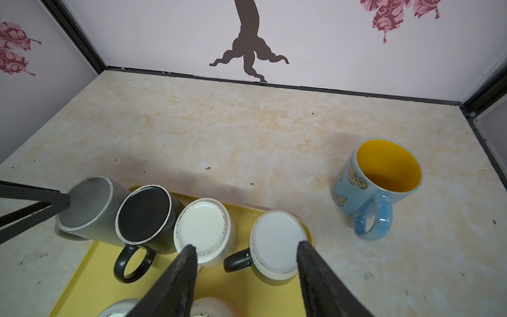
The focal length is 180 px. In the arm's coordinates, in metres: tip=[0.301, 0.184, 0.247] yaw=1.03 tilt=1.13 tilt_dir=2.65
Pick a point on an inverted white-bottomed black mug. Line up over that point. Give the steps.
Inverted white-bottomed black mug: at (276, 241)
Going straight down, the gripper lands at: (257, 281)
Error right in the image ≈ 0.028 m
Error up in the image ≈ 0.032 m
Image right, in the arm's axes = (cos(yaw), sin(yaw)) = (cos(1.03), sin(1.03)) = (0.515, 0.857)
Image up, in the arm's axes = (-sin(yaw), cos(yaw)) = (-0.857, 0.515)
Move = error right · image right + error up · image up = 0.028 · (0.515, 0.857) + 0.032 · (-0.857, 0.515) = (-0.013, 0.040) m
Target = tip + move = (0.301, 0.184) + (-0.013, 0.040) = (0.288, 0.224) m
Distance to move = √((-0.013)² + 0.040²) = 0.042 m
Already lined up (within 0.02 m)? 0.042 ≥ 0.02, so no
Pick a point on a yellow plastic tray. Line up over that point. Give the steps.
Yellow plastic tray: at (90, 274)
Going straight down, the gripper lands at: (257, 281)
Error right in the image ≈ -0.282 m
Error up in the image ≈ 0.011 m
Image right, in the arm's axes = (cos(yaw), sin(yaw)) = (cos(1.03), sin(1.03)) = (0.515, 0.857)
Image up, in the arm's axes = (-sin(yaw), cos(yaw)) = (-0.857, 0.515)
Move = error right · image right + error up · image up = -0.282 · (0.515, 0.857) + 0.011 · (-0.857, 0.515) = (-0.155, -0.236) m
Target = tip + move = (0.301, 0.184) + (-0.155, -0.236) = (0.146, -0.052) m
Distance to move = √((-0.155)² + (-0.236)²) = 0.282 m
Already lined up (within 0.02 m)? 0.282 ≥ 0.02, so no
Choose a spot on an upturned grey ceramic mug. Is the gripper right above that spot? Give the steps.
Upturned grey ceramic mug: at (85, 205)
Going straight down, the gripper lands at: (257, 281)
Error right in the image ≈ -0.233 m
Error up in the image ≈ 0.078 m
Image right, in the arm's axes = (cos(yaw), sin(yaw)) = (cos(1.03), sin(1.03)) = (0.515, 0.857)
Image up, in the arm's axes = (-sin(yaw), cos(yaw)) = (-0.857, 0.515)
Move = error right · image right + error up · image up = -0.233 · (0.515, 0.857) + 0.078 · (-0.857, 0.515) = (-0.187, -0.160) m
Target = tip + move = (0.301, 0.184) + (-0.187, -0.160) = (0.114, 0.024) m
Distance to move = √((-0.187)² + (-0.160)²) = 0.246 m
Lined up (within 0.02 m)? 0.246 ≥ 0.02, so no
